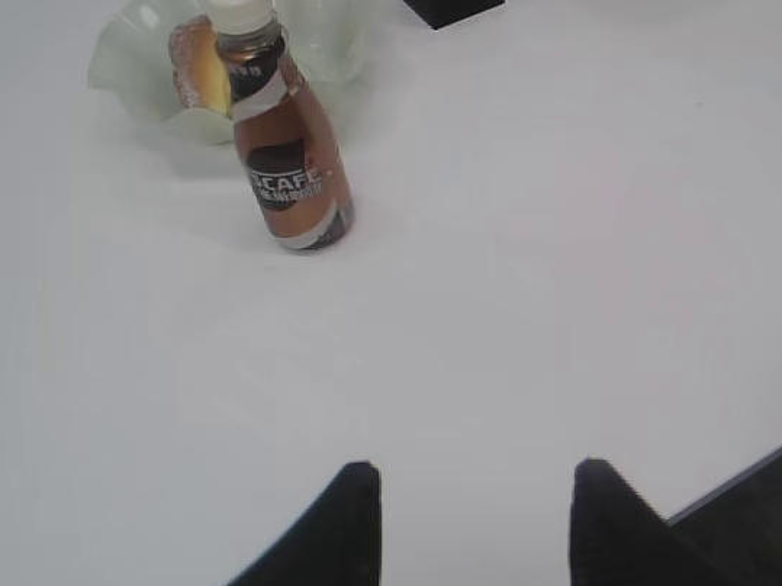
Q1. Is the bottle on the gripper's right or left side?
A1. left

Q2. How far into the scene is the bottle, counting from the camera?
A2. 15.7 inches

